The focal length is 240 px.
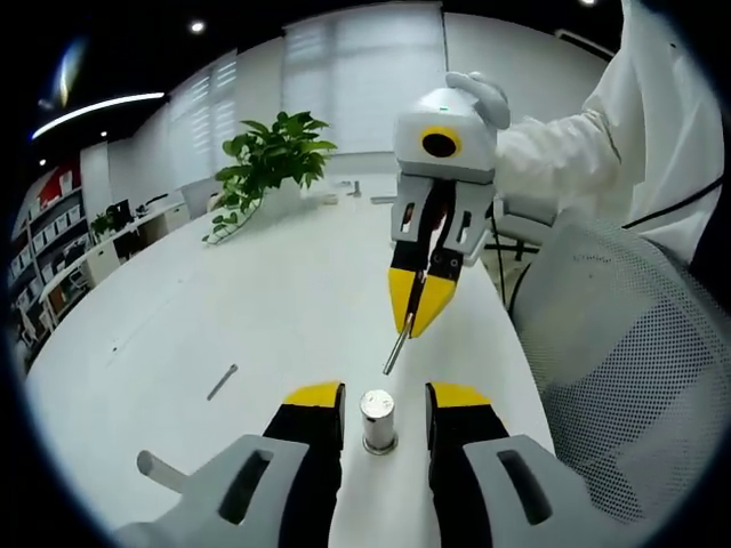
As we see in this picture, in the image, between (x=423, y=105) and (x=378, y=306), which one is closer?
(x=423, y=105)

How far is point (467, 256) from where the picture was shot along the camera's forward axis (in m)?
0.164

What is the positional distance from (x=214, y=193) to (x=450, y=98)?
69.15 inches

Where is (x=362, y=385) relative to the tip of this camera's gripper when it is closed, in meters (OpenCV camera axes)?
(-0.020, 0.040, 0.092)

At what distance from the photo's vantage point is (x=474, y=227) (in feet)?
0.540

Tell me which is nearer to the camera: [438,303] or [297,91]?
[438,303]

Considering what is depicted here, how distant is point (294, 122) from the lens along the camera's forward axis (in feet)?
2.031

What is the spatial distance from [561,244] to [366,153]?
7.626 ft

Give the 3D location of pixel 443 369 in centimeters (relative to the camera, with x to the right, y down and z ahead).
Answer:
(6.2, 8.9, 22.0)

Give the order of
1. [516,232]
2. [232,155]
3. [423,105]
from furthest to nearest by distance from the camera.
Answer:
1. [516,232]
2. [232,155]
3. [423,105]

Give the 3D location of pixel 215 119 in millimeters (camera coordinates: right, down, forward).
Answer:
(-2211, -2141, 2129)

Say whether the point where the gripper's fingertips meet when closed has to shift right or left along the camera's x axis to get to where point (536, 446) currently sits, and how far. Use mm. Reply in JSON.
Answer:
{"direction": "right", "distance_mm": 43}

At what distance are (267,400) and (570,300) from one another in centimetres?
32.3

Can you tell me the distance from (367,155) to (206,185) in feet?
5.028

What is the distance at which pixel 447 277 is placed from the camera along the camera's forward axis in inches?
6.41

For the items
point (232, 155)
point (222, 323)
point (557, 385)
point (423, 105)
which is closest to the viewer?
point (423, 105)

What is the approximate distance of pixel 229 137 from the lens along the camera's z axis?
88.31 inches

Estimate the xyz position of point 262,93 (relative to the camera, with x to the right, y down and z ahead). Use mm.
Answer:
(-1374, -2164, 1932)

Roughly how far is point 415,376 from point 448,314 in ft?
0.349

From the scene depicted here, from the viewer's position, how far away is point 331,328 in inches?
10.93

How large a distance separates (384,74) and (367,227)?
2.186 meters

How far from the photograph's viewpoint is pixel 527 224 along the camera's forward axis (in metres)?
1.490

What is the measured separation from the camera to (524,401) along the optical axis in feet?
0.569

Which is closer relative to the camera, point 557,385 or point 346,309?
point 557,385

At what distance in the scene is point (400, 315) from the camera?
171mm

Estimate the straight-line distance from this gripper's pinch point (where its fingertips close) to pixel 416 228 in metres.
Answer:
0.118

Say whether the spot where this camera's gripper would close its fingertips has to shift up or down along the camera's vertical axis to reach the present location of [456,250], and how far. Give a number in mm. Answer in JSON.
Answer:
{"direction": "up", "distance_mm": 79}
